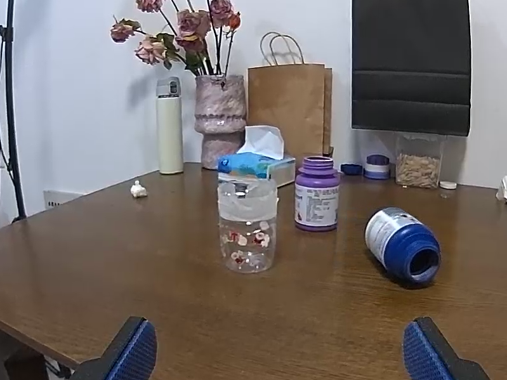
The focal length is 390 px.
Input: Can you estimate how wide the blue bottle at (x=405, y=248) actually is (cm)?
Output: 6.4 cm.
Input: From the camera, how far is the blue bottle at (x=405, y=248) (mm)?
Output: 376 mm.
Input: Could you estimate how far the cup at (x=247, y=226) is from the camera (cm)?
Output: 39.8 cm.
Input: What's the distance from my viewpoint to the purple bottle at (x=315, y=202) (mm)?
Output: 530 mm.
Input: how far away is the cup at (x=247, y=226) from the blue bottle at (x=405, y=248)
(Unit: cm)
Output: 16.1 cm.
